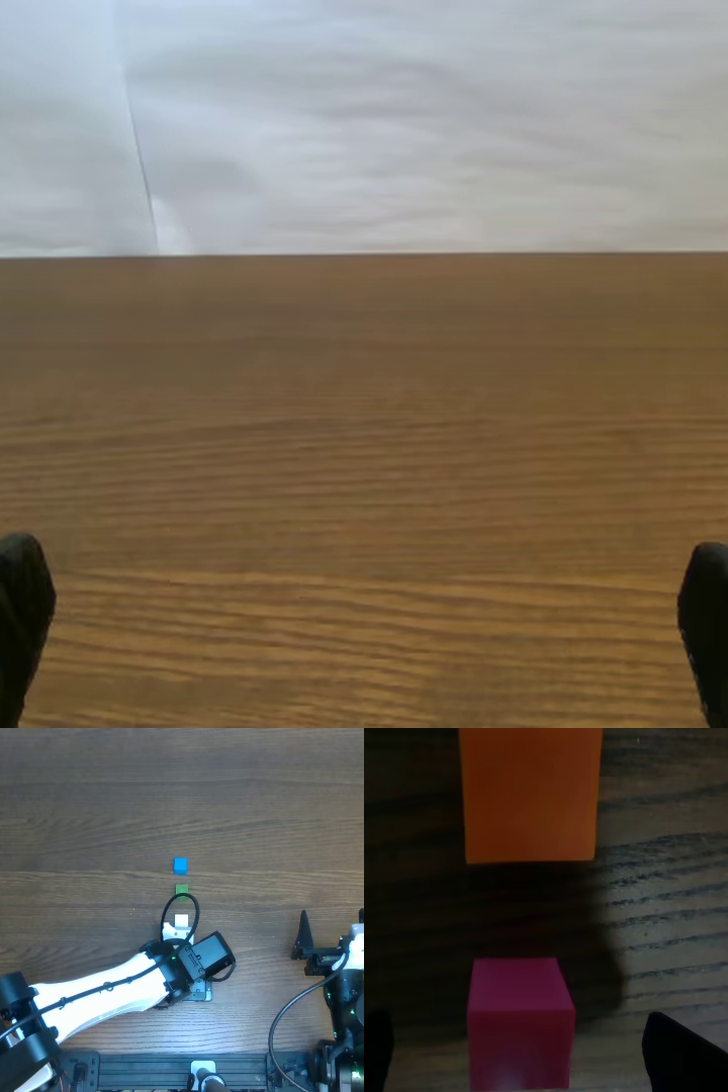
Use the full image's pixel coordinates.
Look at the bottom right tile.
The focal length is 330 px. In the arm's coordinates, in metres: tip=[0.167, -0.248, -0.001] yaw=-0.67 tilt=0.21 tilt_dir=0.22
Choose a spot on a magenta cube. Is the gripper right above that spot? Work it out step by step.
Magenta cube: pixel (520, 1021)
Where the gripper would land: (514, 1031)
Gap right in the picture ~ 0.000 m
Gap up in the picture ~ 0.015 m
Picture right, in the arm's axes = (cos(yaw), sin(yaw)) = (cos(-0.67), sin(-0.67)) = (0.784, -0.621)
Picture up, in the arm's axes = (-sin(yaw), cos(yaw)) = (0.621, 0.784)
Move = gap right * picture right + gap up * picture up = 0.000 * (0.784, -0.621) + 0.015 * (0.621, 0.784) = (0.009, 0.012) m
Goal = tip + move = (0.167, -0.248) + (0.009, 0.012) = (0.176, -0.236) m
Length of the move = sqrt(0.009**2 + 0.012**2) = 0.015 m
Lined up (within 0.02 m)? 0.015 < 0.02, so yes
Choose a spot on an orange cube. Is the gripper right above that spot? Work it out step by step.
Orange cube: pixel (529, 794)
Where the gripper would land: (514, 1031)
Gap right in the picture ~ 0.001 m
Gap up in the picture ~ 0.065 m
Picture right, in the arm's axes = (cos(yaw), sin(yaw)) = (cos(-0.67), sin(-0.67)) = (0.784, -0.621)
Picture up, in the arm's axes = (-sin(yaw), cos(yaw)) = (0.621, 0.784)
Move = gap right * picture right + gap up * picture up = 0.001 * (0.784, -0.621) + 0.065 * (0.621, 0.784) = (0.041, 0.050) m
Goal = tip + move = (0.167, -0.248) + (0.041, 0.050) = (0.208, -0.198) m
Length of the move = sqrt(0.041**2 + 0.050**2) = 0.065 m
Lined up (within 0.02 m)? 0.065 >= 0.02, so no
